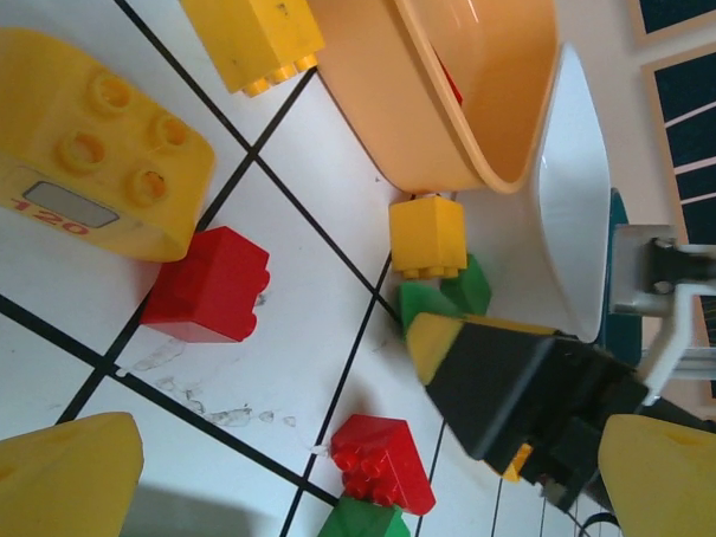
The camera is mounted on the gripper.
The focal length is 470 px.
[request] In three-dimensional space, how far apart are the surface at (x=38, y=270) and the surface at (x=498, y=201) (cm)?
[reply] 24.7 cm.
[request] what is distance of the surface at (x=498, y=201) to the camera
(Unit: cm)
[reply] 29.6 cm.
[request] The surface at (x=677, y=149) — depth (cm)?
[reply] 54.5 cm.
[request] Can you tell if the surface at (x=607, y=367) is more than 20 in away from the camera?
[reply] No.
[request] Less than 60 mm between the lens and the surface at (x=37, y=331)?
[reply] No.
